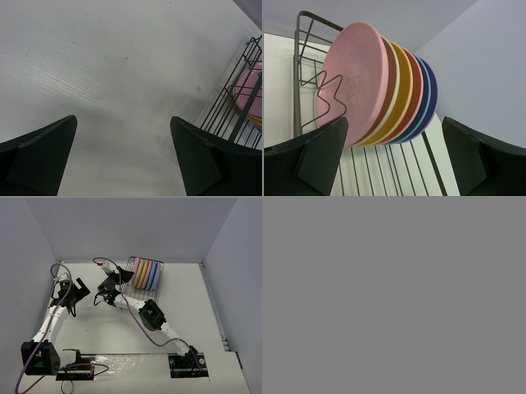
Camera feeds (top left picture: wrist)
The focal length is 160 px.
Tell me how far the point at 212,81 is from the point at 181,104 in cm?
11.1

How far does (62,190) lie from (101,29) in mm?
282

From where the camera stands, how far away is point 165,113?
1.111 ft

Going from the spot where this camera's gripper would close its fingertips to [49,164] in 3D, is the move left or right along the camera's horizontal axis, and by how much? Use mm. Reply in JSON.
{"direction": "left", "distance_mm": 45}

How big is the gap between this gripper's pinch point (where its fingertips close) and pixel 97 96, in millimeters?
143

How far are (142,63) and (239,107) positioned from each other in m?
0.275

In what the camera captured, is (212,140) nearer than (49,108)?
Yes

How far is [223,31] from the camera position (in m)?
0.399

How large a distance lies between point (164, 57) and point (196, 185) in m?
0.279

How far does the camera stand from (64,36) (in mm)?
258

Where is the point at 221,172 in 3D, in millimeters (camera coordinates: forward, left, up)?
(68, -40, -31)

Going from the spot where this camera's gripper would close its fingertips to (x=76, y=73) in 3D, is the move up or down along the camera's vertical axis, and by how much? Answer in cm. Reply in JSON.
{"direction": "up", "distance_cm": 6.2}

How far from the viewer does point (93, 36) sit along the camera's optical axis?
275mm

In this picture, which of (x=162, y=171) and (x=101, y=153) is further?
(x=162, y=171)

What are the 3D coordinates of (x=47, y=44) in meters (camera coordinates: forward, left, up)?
(0.249, 0.128, 0.088)

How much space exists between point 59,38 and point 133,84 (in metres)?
0.147

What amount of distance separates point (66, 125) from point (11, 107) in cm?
16.3

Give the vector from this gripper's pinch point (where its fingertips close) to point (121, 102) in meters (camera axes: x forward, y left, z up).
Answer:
(0.150, 0.009, 0.014)

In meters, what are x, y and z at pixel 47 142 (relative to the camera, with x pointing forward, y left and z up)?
(0.098, 0.051, -0.026)

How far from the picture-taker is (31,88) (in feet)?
0.794

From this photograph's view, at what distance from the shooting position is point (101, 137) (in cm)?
28.6

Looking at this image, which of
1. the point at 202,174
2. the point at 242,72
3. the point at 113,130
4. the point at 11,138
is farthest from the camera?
the point at 242,72

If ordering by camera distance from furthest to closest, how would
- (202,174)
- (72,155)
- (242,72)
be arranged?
(242,72)
(72,155)
(202,174)

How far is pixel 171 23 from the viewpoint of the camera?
13.28 inches

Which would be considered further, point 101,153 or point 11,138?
point 101,153

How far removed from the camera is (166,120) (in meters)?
0.340

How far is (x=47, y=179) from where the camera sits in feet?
0.319
